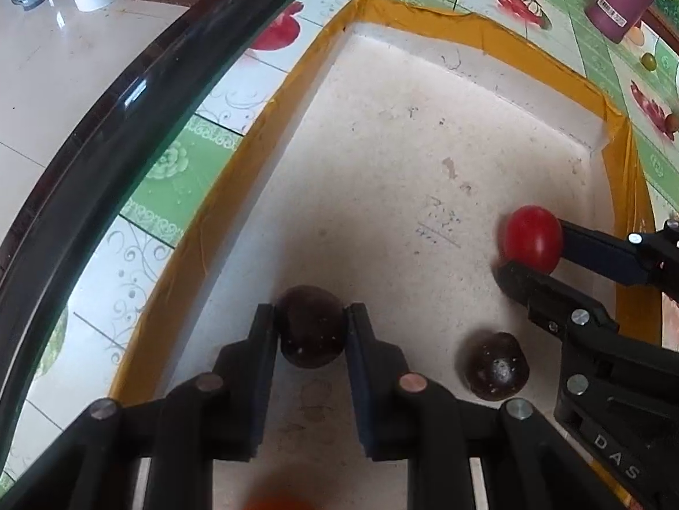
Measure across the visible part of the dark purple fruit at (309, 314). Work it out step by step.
Physical size ≈ 2.8 cm
Endpoints: (307, 285), (315, 368)
Apparent size = √((315 − 307)² + (368 − 285)²) = 83 px
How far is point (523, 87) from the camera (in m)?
0.172
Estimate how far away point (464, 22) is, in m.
0.158
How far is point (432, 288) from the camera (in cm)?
13.9
